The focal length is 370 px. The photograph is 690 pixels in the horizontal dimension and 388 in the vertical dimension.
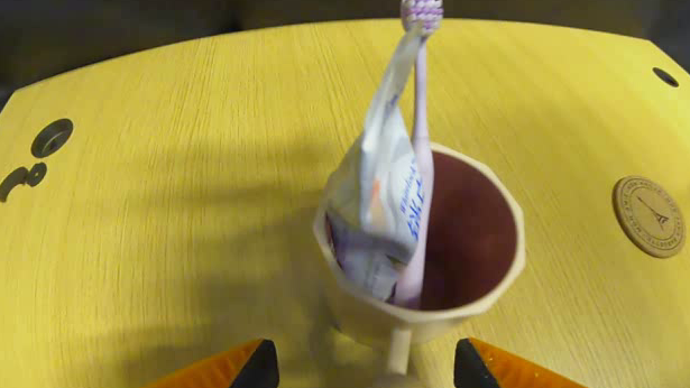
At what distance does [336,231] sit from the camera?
11.3 centimetres

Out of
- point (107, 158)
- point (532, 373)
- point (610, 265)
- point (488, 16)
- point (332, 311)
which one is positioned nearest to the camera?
point (532, 373)

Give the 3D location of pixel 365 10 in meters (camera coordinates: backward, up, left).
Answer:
(-0.341, 0.224, -0.018)

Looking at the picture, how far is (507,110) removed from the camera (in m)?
0.295

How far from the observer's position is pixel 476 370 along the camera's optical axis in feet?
0.370

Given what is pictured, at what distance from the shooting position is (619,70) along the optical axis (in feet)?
1.182

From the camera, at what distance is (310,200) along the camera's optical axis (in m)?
0.237

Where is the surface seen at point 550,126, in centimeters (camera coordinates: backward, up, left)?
(-28.6, 7.1, -18.7)

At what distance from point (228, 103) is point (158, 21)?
142mm

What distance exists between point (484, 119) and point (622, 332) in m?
0.226

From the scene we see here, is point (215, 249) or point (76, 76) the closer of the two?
point (215, 249)

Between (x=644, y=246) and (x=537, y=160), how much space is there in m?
0.124

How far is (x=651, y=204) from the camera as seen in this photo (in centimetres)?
23.2

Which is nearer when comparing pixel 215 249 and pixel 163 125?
pixel 215 249

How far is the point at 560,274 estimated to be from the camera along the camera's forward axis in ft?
0.672

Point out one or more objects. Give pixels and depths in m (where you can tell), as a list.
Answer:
- toothbrush (421, 68)
- cup (475, 241)
- coaster (649, 216): 0.225 m
- bench (159, 225): 0.220 m
- toothpaste (384, 192)

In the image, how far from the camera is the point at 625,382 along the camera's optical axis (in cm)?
15.3

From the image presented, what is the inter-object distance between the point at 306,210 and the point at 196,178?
0.086 metres
